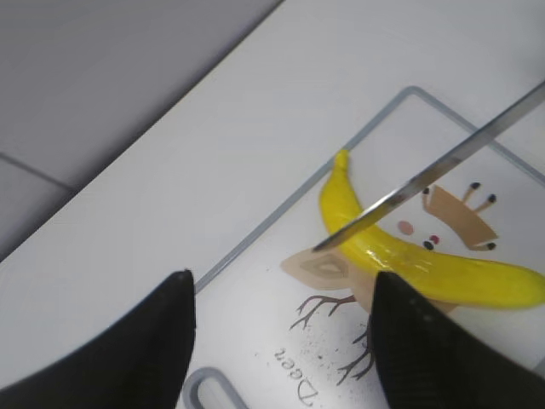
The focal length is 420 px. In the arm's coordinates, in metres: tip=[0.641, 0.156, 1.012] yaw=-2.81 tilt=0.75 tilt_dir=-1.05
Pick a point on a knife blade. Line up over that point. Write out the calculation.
Knife blade: at (426, 179)
Going straight down, the gripper lands at: (328, 339)
Offset right in the picture ~ 0.089 m
Offset up in the picture ~ 0.129 m
Picture right, in the arm's axes = (cos(yaw), sin(yaw)) = (cos(-2.81), sin(-2.81)) = (-0.946, -0.326)
Picture up, in the arm's axes = (-sin(yaw), cos(yaw)) = (0.326, -0.946)
Move = offset right * picture right + offset up * picture up = 0.089 * (-0.946, -0.326) + 0.129 * (0.326, -0.946) = (-0.042, -0.151) m
Goal = tip + move = (0.641, 0.156) + (-0.042, -0.151) = (0.599, 0.005) m
Distance to move = sqrt((-0.042)**2 + (-0.151)**2) = 0.157 m
Lined up before moving (within 0.02 m)? 0.157 >= 0.02, so no
